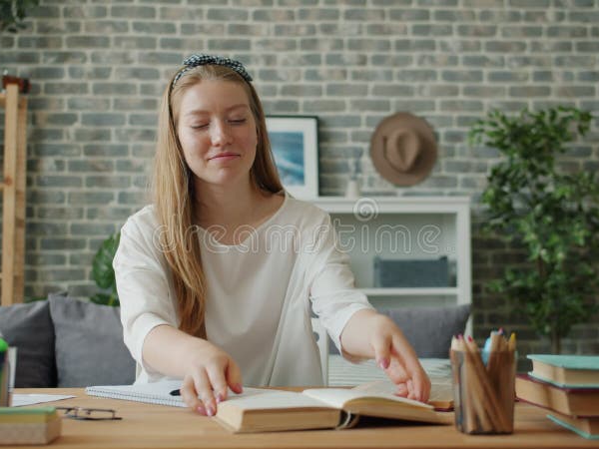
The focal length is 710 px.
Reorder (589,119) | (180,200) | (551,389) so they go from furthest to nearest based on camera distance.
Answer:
(589,119), (180,200), (551,389)

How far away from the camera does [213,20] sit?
4.13 metres

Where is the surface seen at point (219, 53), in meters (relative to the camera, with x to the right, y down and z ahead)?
(-0.46, -0.99, 4.10)

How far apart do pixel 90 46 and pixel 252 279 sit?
287 centimetres

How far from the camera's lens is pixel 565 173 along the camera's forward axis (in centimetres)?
415

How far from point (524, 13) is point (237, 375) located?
376cm

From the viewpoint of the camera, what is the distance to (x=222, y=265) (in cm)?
166

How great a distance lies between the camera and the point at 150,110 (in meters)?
4.08

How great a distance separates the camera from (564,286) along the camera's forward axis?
12.1ft

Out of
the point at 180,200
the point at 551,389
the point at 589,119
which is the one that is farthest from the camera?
the point at 589,119

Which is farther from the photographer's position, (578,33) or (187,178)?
(578,33)

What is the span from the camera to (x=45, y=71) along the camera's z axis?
404 centimetres

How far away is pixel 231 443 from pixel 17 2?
3531 millimetres

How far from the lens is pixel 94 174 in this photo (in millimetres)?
4034

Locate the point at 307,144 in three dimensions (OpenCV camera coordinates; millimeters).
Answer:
(48, -458, 4054)

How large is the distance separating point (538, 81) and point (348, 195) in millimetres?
1354

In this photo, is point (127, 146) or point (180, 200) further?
point (127, 146)

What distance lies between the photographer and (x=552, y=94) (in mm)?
4183

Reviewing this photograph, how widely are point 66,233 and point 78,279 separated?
0.27 metres

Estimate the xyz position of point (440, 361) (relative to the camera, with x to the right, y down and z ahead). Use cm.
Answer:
(52, 51, 264)

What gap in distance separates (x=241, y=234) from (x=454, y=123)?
2735 mm

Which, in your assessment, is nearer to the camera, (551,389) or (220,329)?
(551,389)

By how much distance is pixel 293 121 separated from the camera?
4063mm
